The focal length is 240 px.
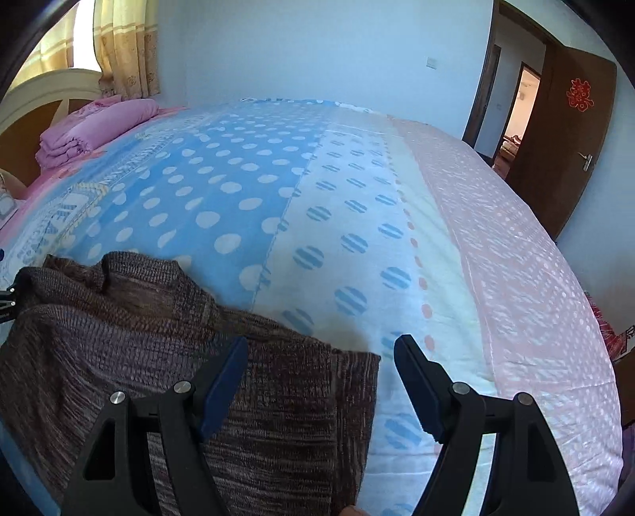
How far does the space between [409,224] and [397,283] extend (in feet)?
0.357

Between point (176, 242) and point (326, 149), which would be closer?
point (176, 242)

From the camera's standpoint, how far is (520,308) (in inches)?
8.73

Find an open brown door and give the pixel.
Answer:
(564, 139)

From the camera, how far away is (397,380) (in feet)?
0.545

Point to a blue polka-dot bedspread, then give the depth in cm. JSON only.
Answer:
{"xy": [246, 191], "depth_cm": 31.4}

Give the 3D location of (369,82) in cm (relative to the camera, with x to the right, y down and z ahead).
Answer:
(37.3, -144.3, 140.2)

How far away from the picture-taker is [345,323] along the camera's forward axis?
19.7 cm

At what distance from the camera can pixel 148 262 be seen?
202 mm

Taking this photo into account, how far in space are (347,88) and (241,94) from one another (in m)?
0.857

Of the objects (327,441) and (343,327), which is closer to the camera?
(327,441)

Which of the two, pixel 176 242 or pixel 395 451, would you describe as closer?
pixel 395 451

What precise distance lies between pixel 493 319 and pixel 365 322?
0.482 feet

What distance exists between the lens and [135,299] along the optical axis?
0.175 metres

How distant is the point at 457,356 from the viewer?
7.10 inches

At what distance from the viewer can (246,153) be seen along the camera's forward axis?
1.359 ft

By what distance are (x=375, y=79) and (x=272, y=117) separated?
52.83 inches

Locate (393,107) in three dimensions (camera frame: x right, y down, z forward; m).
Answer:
(0.574, -1.294, 1.522)

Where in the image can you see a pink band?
(516, 258)

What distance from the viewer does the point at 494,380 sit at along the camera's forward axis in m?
0.163
